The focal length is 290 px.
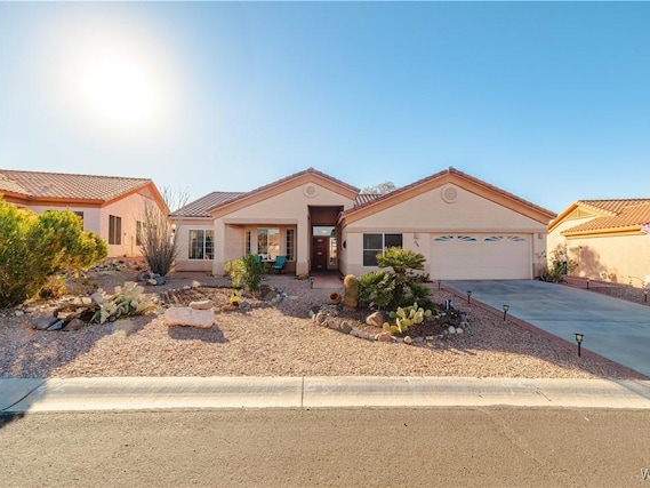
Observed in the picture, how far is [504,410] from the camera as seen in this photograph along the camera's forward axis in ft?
12.7

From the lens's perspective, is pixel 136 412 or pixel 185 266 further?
pixel 185 266

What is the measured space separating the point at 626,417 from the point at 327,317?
5.83m

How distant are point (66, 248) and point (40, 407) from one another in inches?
287

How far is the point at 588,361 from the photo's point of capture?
5.47 m

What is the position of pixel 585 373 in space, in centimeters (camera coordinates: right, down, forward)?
(468, 231, 499)

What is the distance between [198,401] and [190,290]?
8.19 meters

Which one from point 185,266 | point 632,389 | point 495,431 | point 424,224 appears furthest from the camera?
point 185,266

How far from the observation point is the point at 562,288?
12.7 meters

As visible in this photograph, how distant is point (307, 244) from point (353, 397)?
12650 mm

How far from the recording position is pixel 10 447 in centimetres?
335

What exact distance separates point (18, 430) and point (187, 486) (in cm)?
251

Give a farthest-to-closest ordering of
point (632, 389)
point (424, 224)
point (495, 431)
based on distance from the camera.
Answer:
point (424, 224), point (632, 389), point (495, 431)

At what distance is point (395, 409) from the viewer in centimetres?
393

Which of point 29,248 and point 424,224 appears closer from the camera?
point 29,248

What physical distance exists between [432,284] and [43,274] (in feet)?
46.9

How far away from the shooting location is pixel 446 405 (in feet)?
13.3

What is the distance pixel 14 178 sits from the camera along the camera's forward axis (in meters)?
19.7

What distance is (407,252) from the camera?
8255 mm

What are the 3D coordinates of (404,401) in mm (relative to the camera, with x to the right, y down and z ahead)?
(1164, 2272, 4152)

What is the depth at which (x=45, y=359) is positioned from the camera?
564 centimetres

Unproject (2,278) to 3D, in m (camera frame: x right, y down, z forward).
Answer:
(-8.31, 0.89, 8.01)

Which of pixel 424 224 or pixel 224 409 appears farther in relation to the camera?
pixel 424 224
